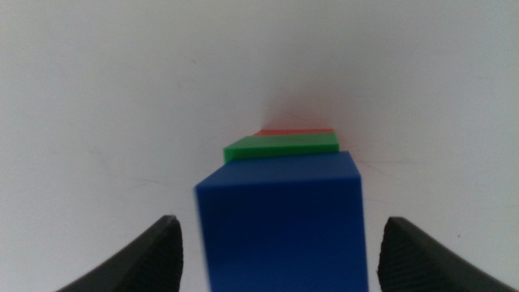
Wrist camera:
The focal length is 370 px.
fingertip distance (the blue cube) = 1.5 centimeters.
